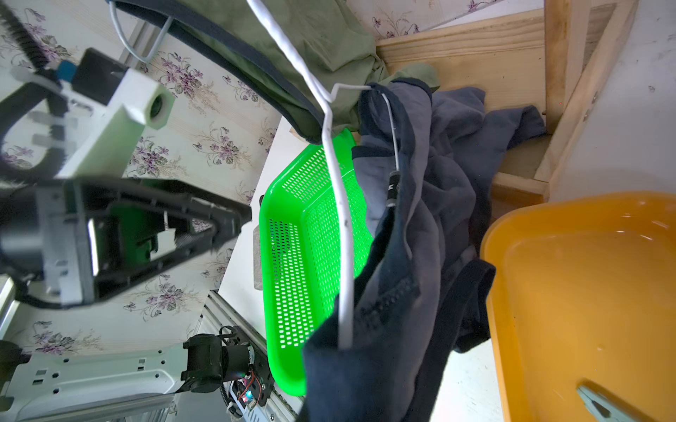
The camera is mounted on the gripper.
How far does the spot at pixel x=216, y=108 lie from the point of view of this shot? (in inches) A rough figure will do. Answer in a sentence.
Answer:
It's roughly 29 inches from the lens.
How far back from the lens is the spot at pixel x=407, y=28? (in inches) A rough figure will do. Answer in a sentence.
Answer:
That's 22 inches.
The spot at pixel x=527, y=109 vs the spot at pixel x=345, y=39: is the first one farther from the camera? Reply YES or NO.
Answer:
NO.
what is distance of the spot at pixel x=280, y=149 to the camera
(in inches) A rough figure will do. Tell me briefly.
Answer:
Roughly 30 inches from the viewpoint.
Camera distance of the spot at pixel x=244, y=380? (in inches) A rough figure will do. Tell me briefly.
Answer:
20 inches from the camera.
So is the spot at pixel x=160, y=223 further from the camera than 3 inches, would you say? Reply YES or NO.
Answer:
YES.
